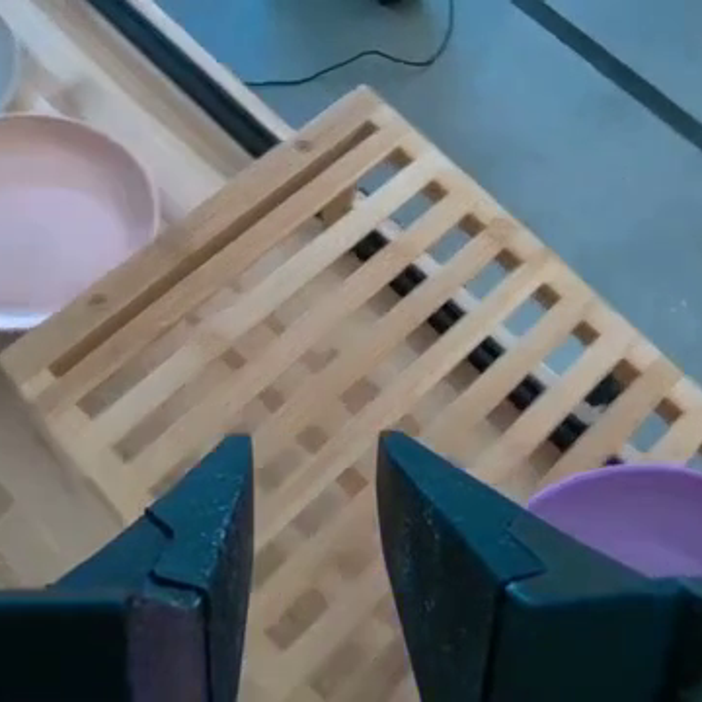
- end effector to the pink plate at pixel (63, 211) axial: 416 millimeters
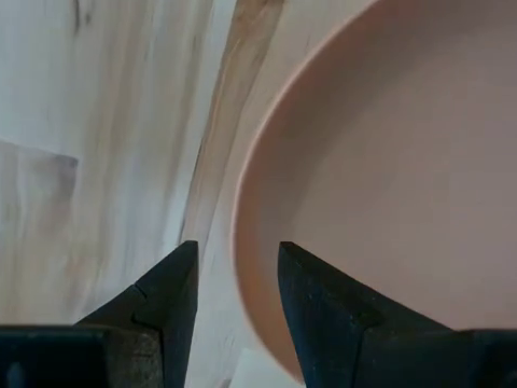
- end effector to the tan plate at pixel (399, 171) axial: 46 millimeters
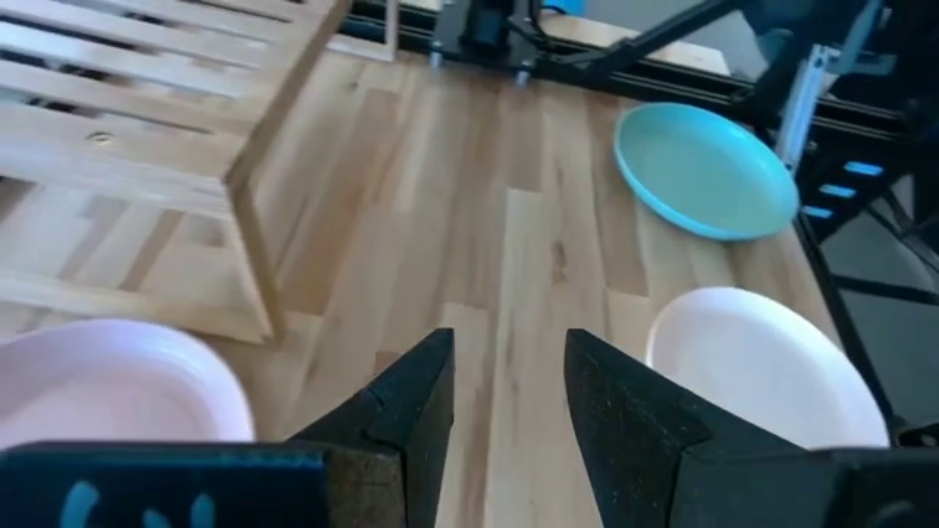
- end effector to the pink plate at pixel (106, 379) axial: 164 millimeters
